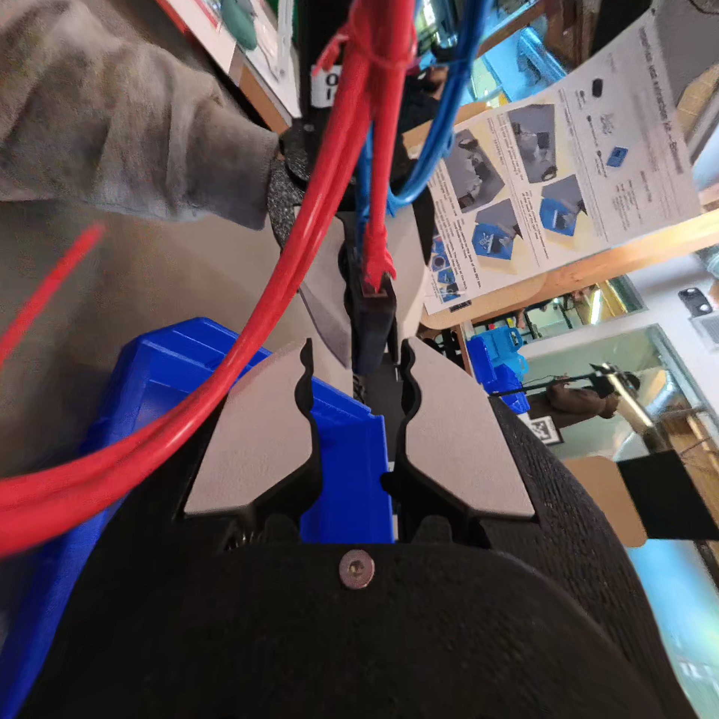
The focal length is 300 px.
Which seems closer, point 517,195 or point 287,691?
point 287,691

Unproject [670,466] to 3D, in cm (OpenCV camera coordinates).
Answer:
(113.8, 39.1, 110.3)

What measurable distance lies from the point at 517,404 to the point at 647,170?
176.6 centimetres

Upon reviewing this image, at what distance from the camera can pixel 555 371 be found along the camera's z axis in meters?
3.594

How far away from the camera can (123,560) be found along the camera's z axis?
0.054 meters

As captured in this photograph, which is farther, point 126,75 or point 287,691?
point 126,75

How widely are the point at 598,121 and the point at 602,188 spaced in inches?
3.89

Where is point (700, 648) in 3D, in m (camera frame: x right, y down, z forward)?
(2.627, 2.225, 2.326)

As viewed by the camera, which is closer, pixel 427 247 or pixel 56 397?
pixel 427 247

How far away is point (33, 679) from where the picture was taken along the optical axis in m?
0.138

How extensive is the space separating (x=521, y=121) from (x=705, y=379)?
12.643 feet

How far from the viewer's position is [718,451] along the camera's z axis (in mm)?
2730

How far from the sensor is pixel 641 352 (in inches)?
131.99

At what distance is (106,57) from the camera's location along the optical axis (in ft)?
0.588

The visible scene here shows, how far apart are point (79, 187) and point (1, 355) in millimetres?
122

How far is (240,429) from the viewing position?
0.082 metres

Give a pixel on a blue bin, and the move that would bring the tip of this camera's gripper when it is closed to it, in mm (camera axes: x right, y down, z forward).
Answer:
(346,447), offset (-17, 132, 279)

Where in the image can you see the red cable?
(379, 163)

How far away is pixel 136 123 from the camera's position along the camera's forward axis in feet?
0.622
